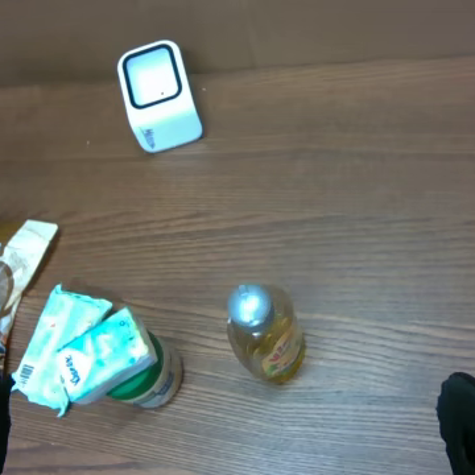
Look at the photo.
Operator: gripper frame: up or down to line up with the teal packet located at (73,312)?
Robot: down
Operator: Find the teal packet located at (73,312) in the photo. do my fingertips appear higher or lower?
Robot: lower
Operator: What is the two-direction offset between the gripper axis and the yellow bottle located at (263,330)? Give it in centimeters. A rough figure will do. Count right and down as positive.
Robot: (2, 12)
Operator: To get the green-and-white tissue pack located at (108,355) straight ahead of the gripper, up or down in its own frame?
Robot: down
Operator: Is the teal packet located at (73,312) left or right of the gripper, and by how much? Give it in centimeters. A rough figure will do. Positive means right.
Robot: -18
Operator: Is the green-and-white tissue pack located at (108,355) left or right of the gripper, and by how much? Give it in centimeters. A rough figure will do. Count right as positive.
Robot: -11
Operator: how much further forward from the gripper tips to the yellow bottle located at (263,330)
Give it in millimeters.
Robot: 178
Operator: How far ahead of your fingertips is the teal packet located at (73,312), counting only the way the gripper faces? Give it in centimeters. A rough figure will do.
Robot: 32
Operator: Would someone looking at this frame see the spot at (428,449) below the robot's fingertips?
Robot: yes
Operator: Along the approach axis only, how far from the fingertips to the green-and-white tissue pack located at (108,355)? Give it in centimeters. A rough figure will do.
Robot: 21
